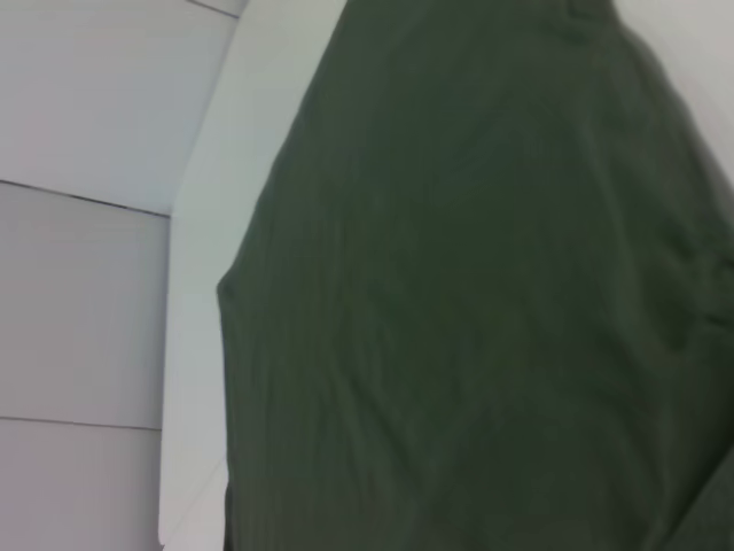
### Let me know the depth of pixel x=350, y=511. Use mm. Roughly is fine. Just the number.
396

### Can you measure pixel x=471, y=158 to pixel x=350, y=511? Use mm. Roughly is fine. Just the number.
208

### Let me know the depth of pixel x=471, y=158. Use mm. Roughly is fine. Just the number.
343

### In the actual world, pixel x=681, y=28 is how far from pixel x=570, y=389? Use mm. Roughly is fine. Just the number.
132

